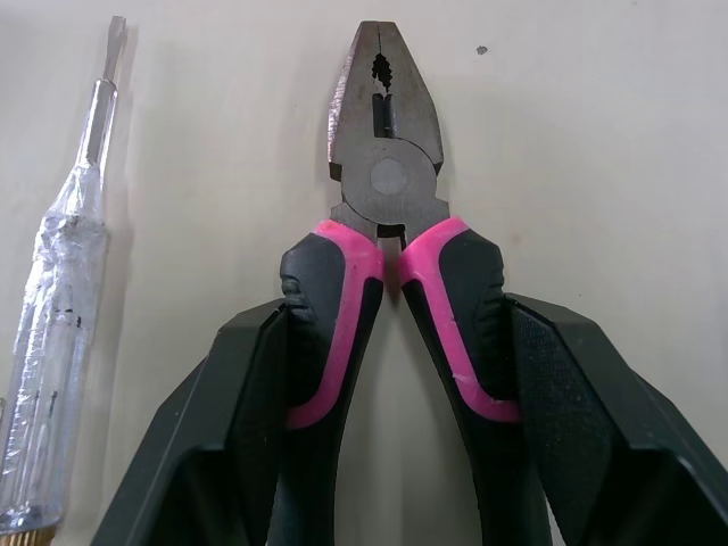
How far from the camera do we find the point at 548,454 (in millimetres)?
72

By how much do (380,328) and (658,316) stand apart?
0.074 metres

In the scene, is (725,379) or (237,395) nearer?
(237,395)

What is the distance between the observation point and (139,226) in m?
0.123

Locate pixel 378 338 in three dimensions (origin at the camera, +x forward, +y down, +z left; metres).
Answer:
(0.109, 0.016, -0.004)

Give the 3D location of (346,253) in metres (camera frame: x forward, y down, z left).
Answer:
(0.091, -0.004, 0.003)

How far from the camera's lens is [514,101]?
0.138 m

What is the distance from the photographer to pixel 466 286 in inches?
3.53

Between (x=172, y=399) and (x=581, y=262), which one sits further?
(x=581, y=262)

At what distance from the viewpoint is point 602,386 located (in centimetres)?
6.2

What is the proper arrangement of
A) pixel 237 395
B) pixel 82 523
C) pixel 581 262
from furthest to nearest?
pixel 581 262 → pixel 82 523 → pixel 237 395

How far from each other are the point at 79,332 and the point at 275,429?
0.062 m

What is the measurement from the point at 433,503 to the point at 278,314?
5.4 cm

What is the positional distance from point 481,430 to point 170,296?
83 millimetres

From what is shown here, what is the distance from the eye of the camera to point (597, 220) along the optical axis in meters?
0.125

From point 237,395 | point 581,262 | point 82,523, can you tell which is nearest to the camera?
point 237,395

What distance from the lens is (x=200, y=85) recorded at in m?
0.139

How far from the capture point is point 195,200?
0.127 meters

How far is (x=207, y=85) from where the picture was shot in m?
0.139

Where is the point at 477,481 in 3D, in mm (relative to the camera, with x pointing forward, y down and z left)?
(85, 40, -22)

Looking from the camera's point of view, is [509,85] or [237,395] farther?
[509,85]

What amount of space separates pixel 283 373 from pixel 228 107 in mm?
92

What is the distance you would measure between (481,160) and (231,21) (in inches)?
3.69
